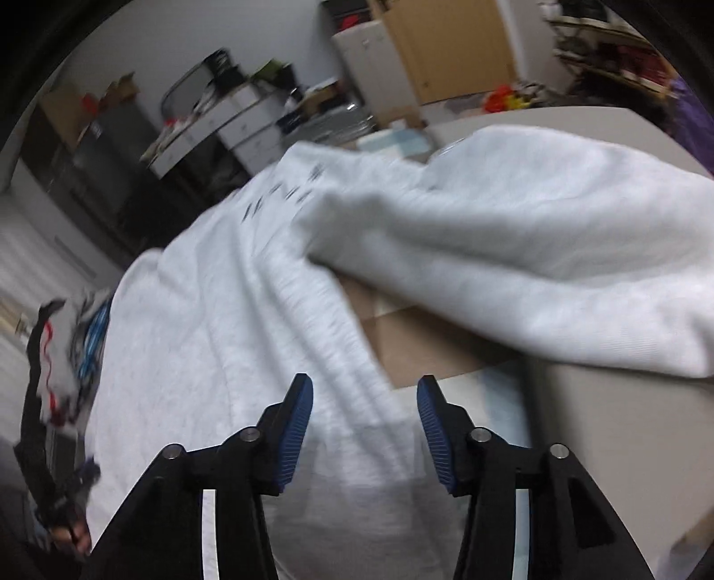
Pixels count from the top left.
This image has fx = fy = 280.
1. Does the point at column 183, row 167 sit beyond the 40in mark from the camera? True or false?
true
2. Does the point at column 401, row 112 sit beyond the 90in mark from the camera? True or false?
false
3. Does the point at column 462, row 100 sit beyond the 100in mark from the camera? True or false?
false
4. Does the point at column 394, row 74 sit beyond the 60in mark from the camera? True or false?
false
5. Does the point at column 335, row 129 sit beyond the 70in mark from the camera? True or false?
false
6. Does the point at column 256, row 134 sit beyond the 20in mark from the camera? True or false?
true
